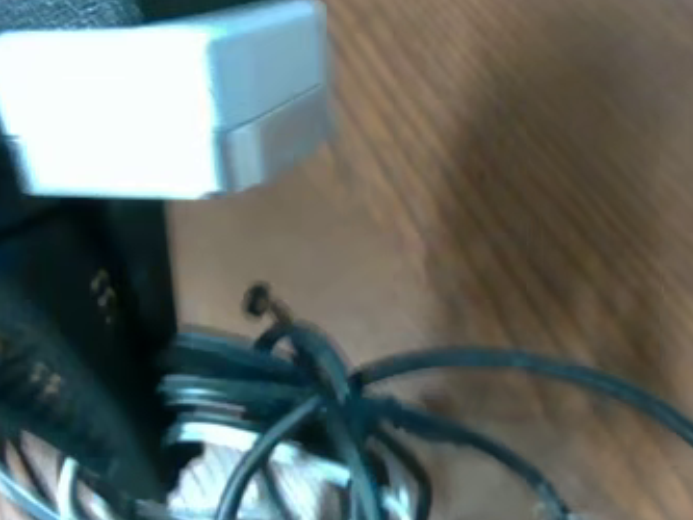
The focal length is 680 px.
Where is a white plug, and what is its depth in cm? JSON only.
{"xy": [173, 109], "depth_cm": 9.6}
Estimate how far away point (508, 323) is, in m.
0.33
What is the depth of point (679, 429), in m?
0.29
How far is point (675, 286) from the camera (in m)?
0.31
